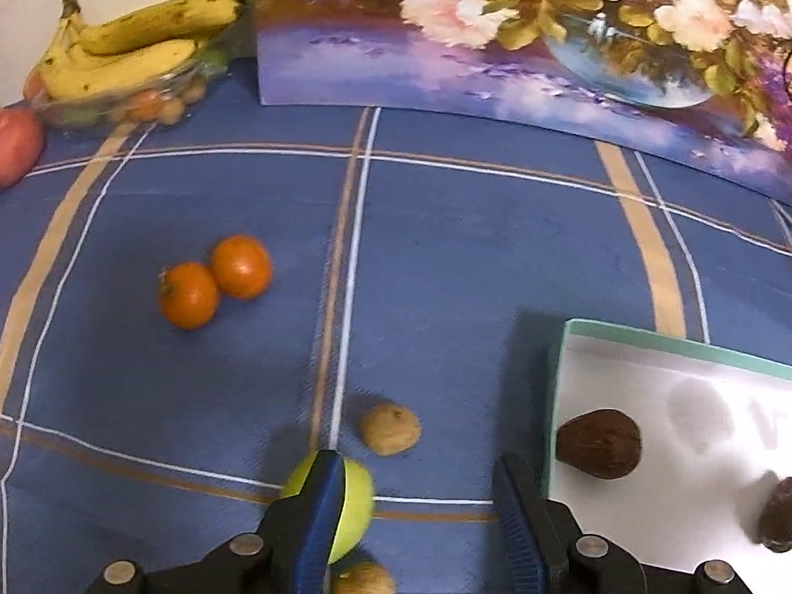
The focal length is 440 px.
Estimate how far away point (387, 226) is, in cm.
26.0
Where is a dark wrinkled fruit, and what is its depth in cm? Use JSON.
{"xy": [599, 444], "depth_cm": 19.0}
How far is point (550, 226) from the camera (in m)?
0.274
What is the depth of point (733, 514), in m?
0.201
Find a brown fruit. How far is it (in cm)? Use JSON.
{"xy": [389, 428], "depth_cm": 19.3}
